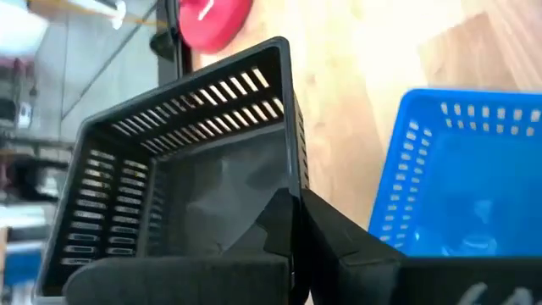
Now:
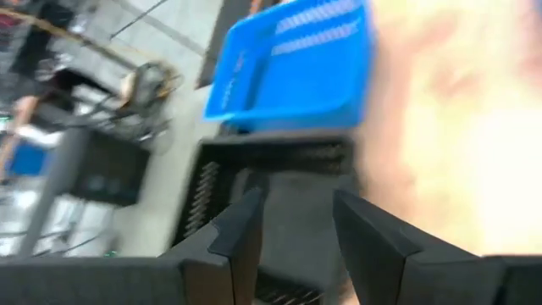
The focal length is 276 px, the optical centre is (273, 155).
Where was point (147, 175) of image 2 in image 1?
hidden
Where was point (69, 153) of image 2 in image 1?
hidden
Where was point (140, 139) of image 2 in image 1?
hidden
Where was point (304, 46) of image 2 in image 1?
hidden
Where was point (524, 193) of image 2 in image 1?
out of view
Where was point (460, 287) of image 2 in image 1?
on the gripper
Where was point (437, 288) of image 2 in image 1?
on the gripper
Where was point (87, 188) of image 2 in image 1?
hidden
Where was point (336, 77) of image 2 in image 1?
out of view
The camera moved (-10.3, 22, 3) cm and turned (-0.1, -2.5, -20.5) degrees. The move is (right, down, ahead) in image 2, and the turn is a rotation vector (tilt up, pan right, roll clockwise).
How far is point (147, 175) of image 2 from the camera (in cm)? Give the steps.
Match in image 1: hidden, so can't triangulate
Depth ≈ 209.4 cm
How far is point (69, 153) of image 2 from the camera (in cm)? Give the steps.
Match in image 1: hidden, so can't triangulate
Depth ≈ 183.5 cm
